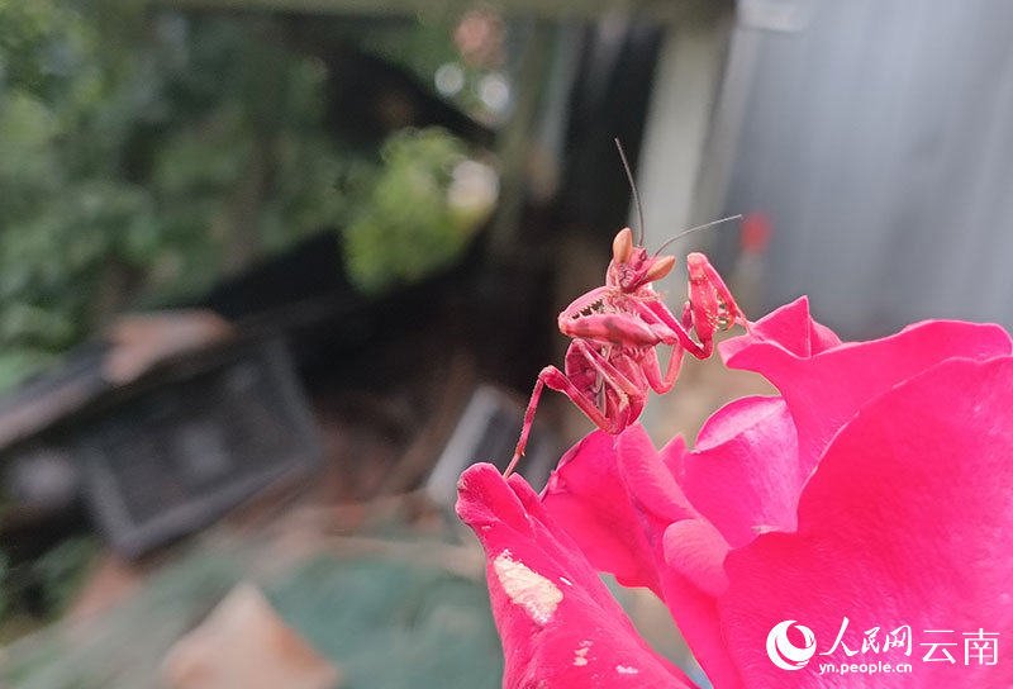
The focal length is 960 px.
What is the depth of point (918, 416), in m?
0.077
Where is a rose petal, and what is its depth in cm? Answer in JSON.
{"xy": [600, 512], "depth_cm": 10.0}
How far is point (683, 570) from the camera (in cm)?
8.7
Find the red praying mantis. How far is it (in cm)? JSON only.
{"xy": [632, 332], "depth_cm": 11.7}
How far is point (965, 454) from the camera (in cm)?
7.8
